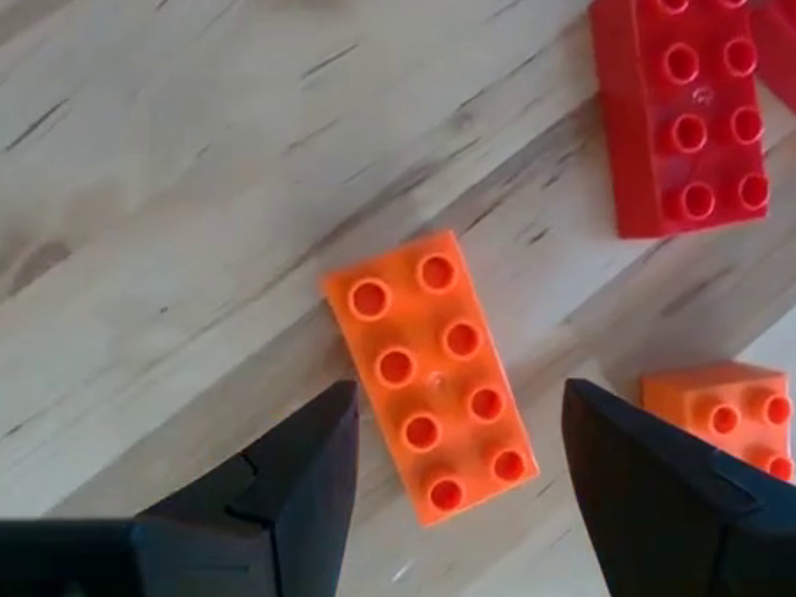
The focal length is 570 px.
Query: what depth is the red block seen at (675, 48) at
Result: about 5.2 in
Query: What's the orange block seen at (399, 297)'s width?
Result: about 1.2 in
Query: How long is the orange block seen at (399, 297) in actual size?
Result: about 2.4 in
